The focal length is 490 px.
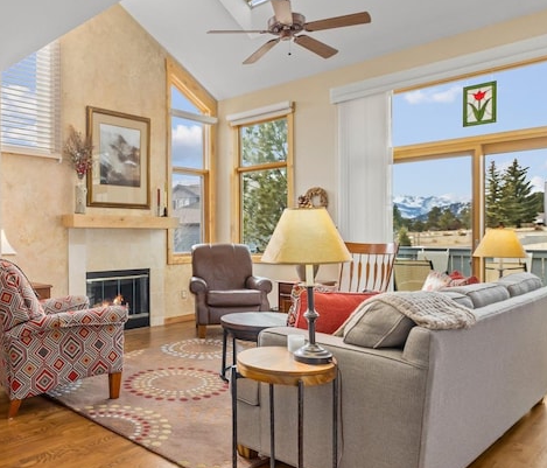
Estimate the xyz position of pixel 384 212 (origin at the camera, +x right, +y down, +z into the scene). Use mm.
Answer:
(1193, -221, 5265)

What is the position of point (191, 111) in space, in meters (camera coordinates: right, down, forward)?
(-1.11, -1.66, 6.84)

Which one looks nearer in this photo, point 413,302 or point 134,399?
point 413,302

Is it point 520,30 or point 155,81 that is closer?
point 520,30

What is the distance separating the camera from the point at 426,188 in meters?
5.12

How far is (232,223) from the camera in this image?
6.81 m

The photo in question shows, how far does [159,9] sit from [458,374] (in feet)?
18.0

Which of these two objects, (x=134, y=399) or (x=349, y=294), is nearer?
(x=349, y=294)

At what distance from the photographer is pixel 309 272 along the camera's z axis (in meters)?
1.95

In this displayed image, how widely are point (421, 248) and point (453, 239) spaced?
1.14ft

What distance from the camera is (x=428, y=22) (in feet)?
15.8

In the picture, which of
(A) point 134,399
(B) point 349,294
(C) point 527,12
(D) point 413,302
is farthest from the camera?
(C) point 527,12

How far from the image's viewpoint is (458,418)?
6.40 ft

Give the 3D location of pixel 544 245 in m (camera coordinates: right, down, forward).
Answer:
(2.44, 0.11, 4.35)

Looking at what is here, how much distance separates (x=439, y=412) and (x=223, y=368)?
2.15 meters

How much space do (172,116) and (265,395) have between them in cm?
490

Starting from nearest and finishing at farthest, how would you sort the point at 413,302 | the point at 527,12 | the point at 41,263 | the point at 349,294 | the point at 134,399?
1. the point at 413,302
2. the point at 349,294
3. the point at 134,399
4. the point at 527,12
5. the point at 41,263

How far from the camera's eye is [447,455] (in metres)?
1.90

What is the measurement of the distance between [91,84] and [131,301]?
249cm

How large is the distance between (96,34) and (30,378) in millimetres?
4073

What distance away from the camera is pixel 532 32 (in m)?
4.30

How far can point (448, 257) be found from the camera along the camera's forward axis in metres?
4.95

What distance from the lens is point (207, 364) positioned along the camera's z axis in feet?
13.5
